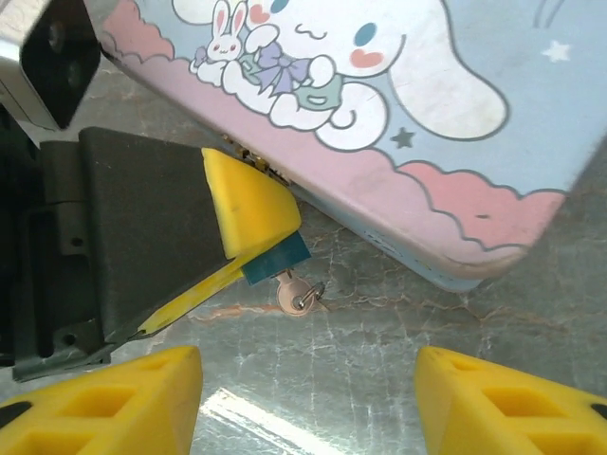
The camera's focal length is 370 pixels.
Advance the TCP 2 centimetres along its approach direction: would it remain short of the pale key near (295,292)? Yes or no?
yes

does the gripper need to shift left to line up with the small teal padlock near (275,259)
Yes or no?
yes

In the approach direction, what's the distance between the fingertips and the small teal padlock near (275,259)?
approximately 4.2 centimetres

